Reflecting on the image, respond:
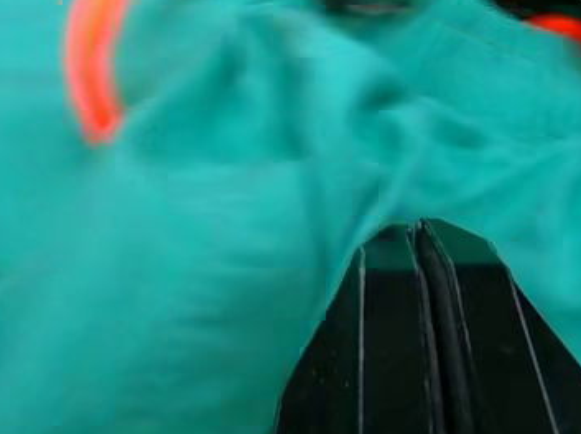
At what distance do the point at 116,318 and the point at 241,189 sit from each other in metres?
0.025

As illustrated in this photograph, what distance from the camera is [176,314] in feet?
0.265

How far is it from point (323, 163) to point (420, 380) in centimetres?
4.4

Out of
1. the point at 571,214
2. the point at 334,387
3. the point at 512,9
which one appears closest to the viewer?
the point at 334,387

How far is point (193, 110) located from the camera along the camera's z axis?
0.356 feet

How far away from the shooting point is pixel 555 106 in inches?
4.46

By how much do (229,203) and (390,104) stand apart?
0.120 feet

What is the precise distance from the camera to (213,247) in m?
0.087

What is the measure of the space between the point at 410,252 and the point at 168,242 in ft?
0.103

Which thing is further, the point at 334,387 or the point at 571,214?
the point at 571,214

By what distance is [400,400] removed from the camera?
0.061m

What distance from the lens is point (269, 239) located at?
0.089 m

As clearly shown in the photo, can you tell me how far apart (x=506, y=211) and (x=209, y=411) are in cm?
5.4

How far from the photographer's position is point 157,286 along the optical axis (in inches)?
3.25

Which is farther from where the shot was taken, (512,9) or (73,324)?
(512,9)

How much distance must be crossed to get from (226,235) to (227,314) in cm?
1.1

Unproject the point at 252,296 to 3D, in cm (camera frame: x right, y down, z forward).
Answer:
(-0.4, 1.0, 8.4)

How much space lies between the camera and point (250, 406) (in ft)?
0.253

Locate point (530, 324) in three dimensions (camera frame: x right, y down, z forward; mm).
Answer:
(26, 12, 68)

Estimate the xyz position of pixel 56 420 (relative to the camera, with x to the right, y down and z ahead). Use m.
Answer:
(-0.025, 0.022, 0.075)

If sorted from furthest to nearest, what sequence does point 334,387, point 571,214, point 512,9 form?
point 512,9, point 571,214, point 334,387

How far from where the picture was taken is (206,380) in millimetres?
78

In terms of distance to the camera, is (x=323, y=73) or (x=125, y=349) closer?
(x=125, y=349)
